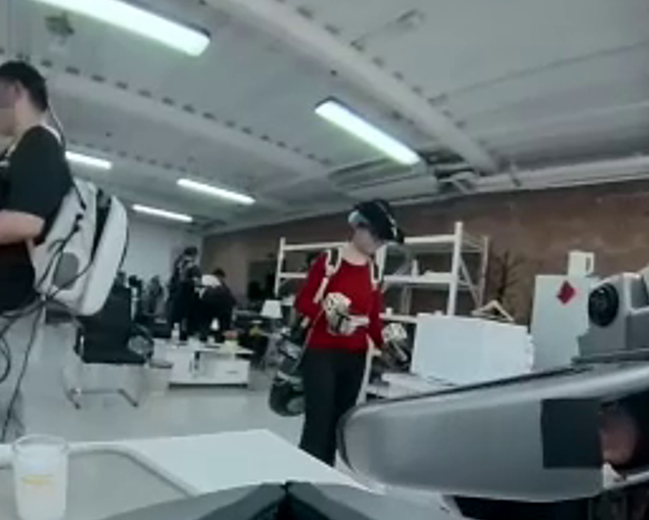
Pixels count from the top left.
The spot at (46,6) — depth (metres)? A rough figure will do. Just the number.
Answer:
2.16
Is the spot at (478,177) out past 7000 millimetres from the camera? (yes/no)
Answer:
no
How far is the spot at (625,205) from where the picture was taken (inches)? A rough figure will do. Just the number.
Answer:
126
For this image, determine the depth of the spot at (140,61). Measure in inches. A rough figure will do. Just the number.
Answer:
117
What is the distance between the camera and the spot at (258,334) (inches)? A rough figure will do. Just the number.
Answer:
201
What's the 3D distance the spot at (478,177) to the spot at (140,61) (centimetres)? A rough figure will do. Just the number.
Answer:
355
